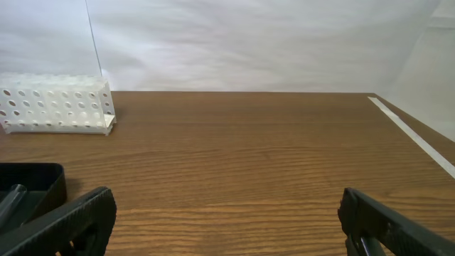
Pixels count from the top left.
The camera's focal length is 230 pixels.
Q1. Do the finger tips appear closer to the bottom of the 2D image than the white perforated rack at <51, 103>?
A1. Yes.

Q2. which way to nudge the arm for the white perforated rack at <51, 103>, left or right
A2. left

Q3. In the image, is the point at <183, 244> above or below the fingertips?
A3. Below.

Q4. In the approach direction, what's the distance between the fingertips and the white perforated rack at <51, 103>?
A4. Approximately 27.7 centimeters.

